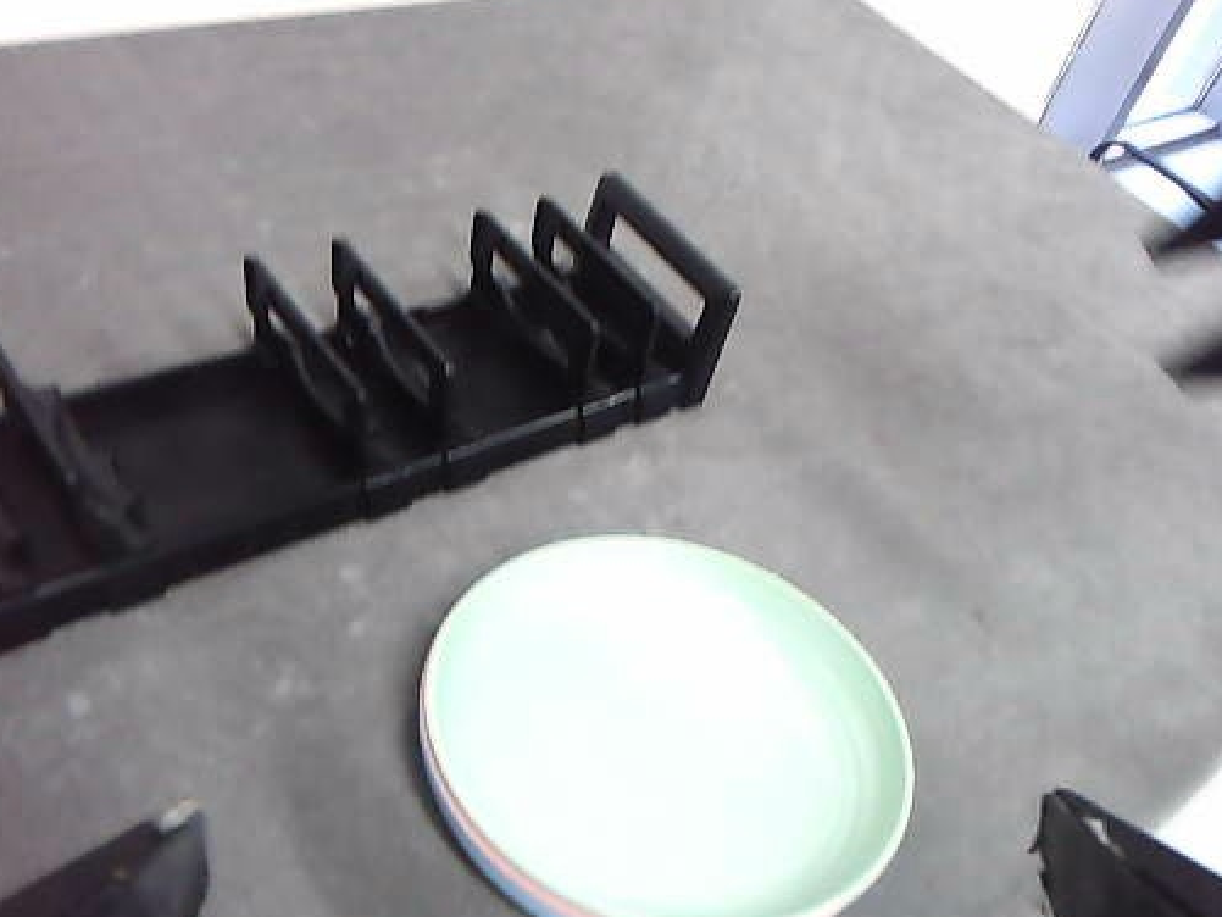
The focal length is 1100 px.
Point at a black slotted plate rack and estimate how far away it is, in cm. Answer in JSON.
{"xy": [291, 418], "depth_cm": 55.5}
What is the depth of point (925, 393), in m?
0.710
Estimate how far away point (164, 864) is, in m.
0.112
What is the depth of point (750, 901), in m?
0.437
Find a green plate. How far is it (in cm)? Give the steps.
Pixel: (667, 735)
Edge pixels: (420, 748), (911, 748)
Span in the image = 911 − 420 = 491 px
Real span ≈ 20.9 cm
Distance from the camera = focal length × real span / span in the image = 1100 × 20.9 / 491 = 46.8 cm
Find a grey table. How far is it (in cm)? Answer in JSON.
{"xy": [998, 467], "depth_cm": 67.7}
